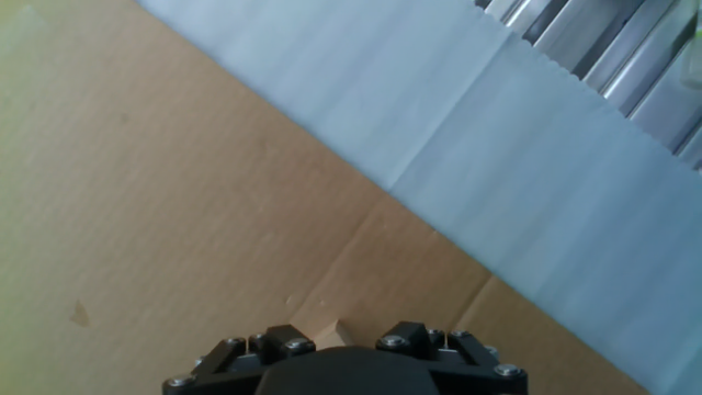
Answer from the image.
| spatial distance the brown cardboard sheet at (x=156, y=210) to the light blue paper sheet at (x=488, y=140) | 22.3 cm |
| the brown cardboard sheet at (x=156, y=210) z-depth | 32.6 cm |
